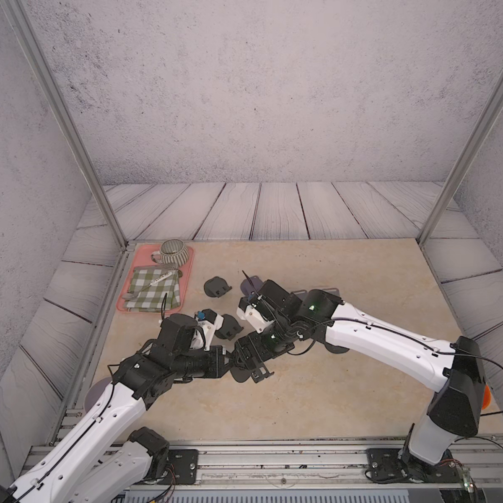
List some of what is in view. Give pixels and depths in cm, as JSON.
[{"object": "striped ceramic cup", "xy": [175, 252], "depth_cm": 110.3}, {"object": "pink plastic tray", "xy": [142, 256], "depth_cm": 120.4}, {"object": "aluminium rail frame", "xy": [177, 467], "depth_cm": 73.6}]
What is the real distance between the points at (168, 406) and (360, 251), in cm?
85.2
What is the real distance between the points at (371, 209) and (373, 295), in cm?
32.6
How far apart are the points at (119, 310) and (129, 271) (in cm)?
16.2
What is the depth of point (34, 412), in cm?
69.0
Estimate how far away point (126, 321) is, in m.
1.018
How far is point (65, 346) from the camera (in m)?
0.906
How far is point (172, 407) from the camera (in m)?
0.843
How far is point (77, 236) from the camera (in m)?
0.972
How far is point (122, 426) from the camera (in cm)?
49.0
